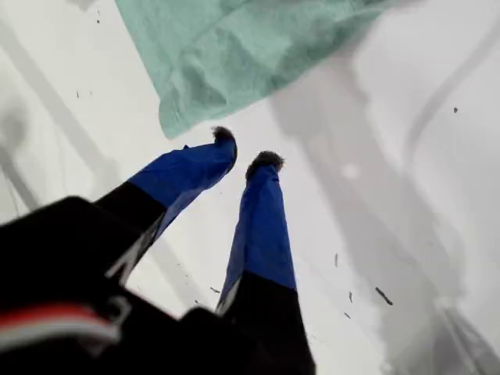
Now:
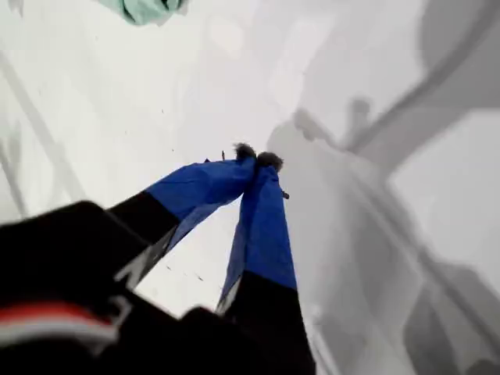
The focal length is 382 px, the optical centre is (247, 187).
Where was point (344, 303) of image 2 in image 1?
[431, 363]
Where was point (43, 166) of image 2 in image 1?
[96, 179]
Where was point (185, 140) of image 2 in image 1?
[309, 226]
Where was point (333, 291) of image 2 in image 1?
[425, 355]
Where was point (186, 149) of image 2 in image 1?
[308, 233]
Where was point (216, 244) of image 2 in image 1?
[323, 303]
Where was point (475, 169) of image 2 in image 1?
out of view
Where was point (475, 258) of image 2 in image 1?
out of view
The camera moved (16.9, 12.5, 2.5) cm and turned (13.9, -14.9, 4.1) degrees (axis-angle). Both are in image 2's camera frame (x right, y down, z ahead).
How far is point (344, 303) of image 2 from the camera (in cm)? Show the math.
In image 1: (431, 363)
Lens distortion: small
With the camera's turn undone = (431, 363) rotated by (-13.9, 14.9, -4.1) degrees = (651, 526)
Shift in x = 651 - 344 = 307 px
Pixels from centre = 651 - 247 = 404 px
Depth = (focal length × move right - pixels from centre × move ahead) / shift = (382 × 16.9 - 404 × 2.5) / 307 = (6455.8 - 1010) / 307 = 5445.8 / 307 = 17.7 cm
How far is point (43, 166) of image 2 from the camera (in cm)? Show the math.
In image 1: (96, 179)
Lens distortion: small
With the camera's turn undone = (96, 179) rotated by (-13.9, 14.9, -4.1) degrees = (203, 278)
Shift in x = 203 - 43 = 160 px
Pixels from centre = 203 - 247 = -44 px
Depth = (focal length × move right - pixels from centre × move ahead) / shift = (382 × 16.9 - (-44) × 2.5) / 160 = (6455.8 - (-110)) / 160 = 6565.8 / 160 = 41.0 cm
